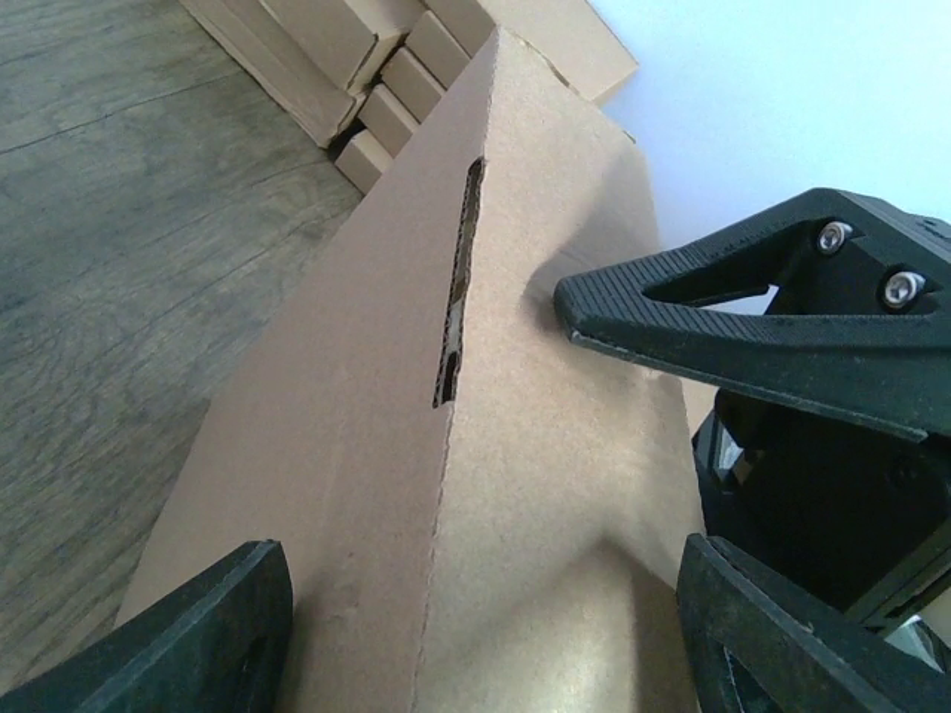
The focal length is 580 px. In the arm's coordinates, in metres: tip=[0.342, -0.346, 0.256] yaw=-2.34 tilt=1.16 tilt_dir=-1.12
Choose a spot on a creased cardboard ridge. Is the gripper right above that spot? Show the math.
Creased cardboard ridge: at (443, 479)
Spot straight below the gripper: (146, 691)
Error right in the image ~ -0.018 m, ignoring height (the point only appears right of the landing spot because of the viewpoint)
Error up in the image ~ 0.007 m
Image right, in the arm's axes = (cos(yaw), sin(yaw)) = (cos(-2.34), sin(-2.34)) = (-0.696, -0.718)
Image up, in the arm's axes = (-sin(yaw), cos(yaw)) = (0.718, -0.696)
Move = error right * image right + error up * image up = -0.018 * (-0.696, -0.718) + 0.007 * (0.718, -0.696) = (0.018, 0.008) m
Target = tip + move = (0.342, -0.346) + (0.018, 0.008) = (0.360, -0.338) m
Length of the move = sqrt(0.018**2 + 0.008**2) = 0.01970 m
Lined up (within 0.02 m)? 0.01970 < 0.02, so yes
